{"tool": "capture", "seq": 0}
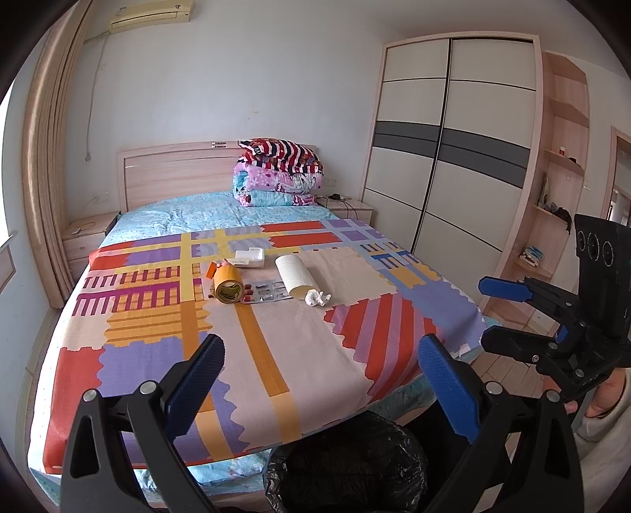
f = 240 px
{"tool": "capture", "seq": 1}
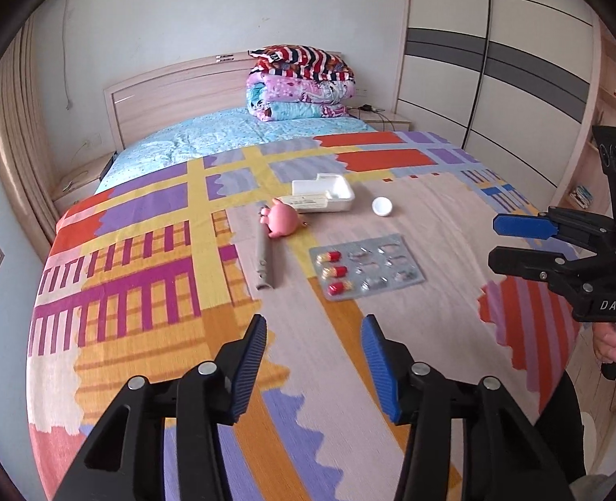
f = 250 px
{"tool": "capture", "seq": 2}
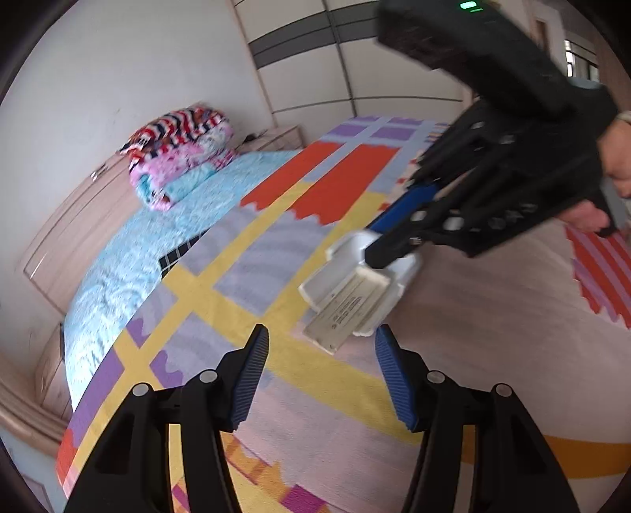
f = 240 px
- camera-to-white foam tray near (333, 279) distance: 15 centimetres
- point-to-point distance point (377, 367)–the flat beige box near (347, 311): 4 centimetres
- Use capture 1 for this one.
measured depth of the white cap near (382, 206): 25 centimetres
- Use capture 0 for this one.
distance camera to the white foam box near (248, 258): 47 centimetres
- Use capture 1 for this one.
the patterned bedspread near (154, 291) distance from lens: 18 centimetres
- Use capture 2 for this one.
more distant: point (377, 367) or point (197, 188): Point (197, 188)
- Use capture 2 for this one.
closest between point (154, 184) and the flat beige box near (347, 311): The flat beige box near (347, 311)
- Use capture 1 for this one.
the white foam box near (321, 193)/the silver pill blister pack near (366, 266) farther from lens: The white foam box
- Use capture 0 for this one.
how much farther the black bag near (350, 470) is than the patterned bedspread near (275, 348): 5 centimetres
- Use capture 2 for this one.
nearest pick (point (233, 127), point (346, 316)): Point (346, 316)
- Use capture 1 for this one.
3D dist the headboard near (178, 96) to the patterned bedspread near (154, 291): 176 centimetres
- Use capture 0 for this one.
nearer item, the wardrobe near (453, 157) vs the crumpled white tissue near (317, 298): The crumpled white tissue
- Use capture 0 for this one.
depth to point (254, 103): 164 centimetres
